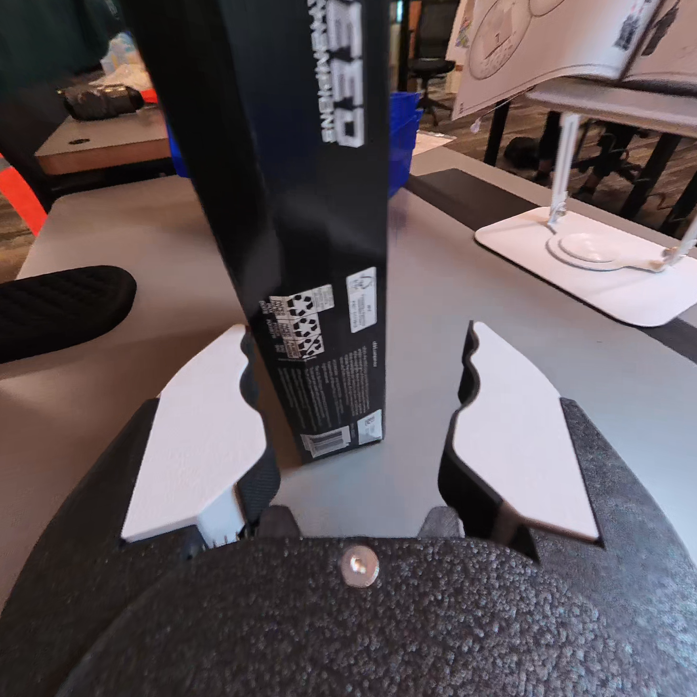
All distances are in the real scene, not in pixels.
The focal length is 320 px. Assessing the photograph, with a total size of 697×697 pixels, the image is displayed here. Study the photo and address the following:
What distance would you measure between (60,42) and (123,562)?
0.443 m

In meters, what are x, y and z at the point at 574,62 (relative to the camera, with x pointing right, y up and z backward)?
(0.174, 0.220, -0.234)

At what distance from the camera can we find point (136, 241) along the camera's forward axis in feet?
1.512

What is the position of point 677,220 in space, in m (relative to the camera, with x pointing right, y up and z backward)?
(1.520, 0.595, -1.406)

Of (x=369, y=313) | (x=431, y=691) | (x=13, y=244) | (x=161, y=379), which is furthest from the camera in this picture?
(x=13, y=244)

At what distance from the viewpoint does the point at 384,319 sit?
142mm

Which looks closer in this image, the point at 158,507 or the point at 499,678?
the point at 499,678

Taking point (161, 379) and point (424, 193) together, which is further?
point (424, 193)

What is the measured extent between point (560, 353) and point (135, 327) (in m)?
0.405

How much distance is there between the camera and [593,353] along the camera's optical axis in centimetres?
26.8

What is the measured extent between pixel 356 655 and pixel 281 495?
0.587ft

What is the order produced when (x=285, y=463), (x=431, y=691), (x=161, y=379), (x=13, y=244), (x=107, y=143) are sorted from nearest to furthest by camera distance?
(x=431, y=691)
(x=285, y=463)
(x=161, y=379)
(x=107, y=143)
(x=13, y=244)

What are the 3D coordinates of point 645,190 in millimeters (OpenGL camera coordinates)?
(1446, 771, -1482)

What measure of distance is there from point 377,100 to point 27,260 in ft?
1.847

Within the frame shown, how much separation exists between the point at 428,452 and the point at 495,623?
182mm

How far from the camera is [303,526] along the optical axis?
194mm

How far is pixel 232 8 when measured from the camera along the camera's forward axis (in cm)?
6.6

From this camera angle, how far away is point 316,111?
3.26 inches

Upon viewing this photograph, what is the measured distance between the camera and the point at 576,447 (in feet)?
0.234

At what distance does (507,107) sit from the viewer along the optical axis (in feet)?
6.545

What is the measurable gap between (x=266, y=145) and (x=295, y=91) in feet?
0.047

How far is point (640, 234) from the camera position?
392mm

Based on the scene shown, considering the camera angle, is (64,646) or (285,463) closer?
(64,646)
